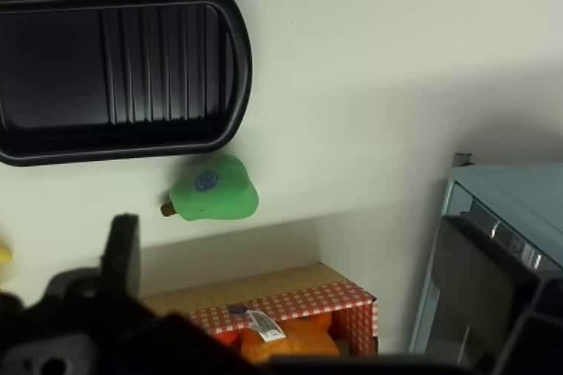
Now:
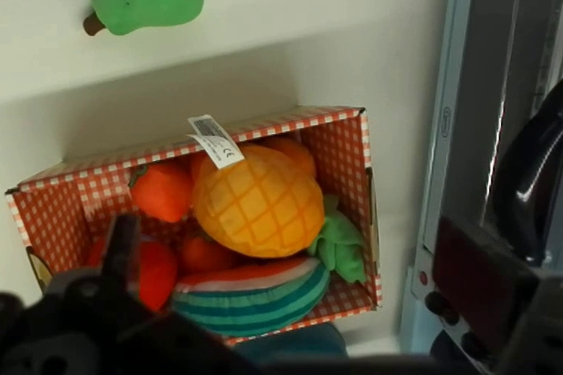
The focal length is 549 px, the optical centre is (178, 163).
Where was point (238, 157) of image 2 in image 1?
[281, 336]
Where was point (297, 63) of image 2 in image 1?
[322, 232]
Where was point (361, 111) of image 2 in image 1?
[373, 299]
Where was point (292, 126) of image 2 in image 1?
[321, 309]
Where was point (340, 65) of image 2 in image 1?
[355, 233]
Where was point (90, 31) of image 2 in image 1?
[165, 213]
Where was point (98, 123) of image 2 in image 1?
[162, 272]
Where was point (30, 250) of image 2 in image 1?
out of view
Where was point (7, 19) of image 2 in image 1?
[100, 201]
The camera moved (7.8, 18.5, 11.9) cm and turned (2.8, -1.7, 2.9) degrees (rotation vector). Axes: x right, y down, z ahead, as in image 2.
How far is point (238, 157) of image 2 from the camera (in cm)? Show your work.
In image 1: (281, 336)
Lens distortion: small
Without the rotation = (281, 336) rotated by (-2.8, 1.7, -2.9) degrees = (309, 361)
Parallax in y = 361 - 157 = 204 px
Pixels from centre = 361 - 163 = 198 px
Depth = (focal length × move down - pixels from centre × move ahead) / parallax = (549 × 18.5 - 198 × 11.9) / 204 = (10156.5 - 2356.2) / 204 = 7800.3 / 204 = 38.2 cm
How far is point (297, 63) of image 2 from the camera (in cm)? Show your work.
In image 1: (322, 232)
Lens distortion: small
Without the rotation = (322, 232) rotated by (-2.8, 1.7, -2.9) degrees = (345, 252)
Parallax in y = 252 - 63 = 189 px
Pixels from centre = 252 - 163 = 89 px
Depth = (focal length × move down - pixels from centre × move ahead) / parallax = (549 × 18.5 - 89 × 11.9) / 189 = (10156.5 - 1059.1) / 189 = 9097.4 / 189 = 48.1 cm
